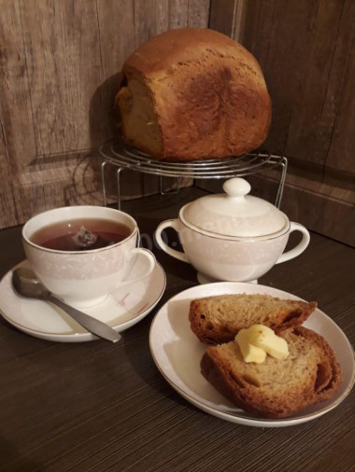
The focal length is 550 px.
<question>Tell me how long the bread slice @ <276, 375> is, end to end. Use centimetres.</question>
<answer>10.1 centimetres</answer>
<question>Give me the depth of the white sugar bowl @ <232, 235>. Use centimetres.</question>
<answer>51.5 centimetres</answer>
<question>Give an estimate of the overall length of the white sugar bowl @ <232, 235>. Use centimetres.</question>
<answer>14.8 centimetres</answer>
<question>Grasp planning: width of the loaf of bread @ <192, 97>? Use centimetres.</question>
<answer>15.2 centimetres</answer>
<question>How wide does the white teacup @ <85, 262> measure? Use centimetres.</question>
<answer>8.8 centimetres</answer>
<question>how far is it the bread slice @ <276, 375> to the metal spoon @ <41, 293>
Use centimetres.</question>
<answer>22.5 centimetres</answer>
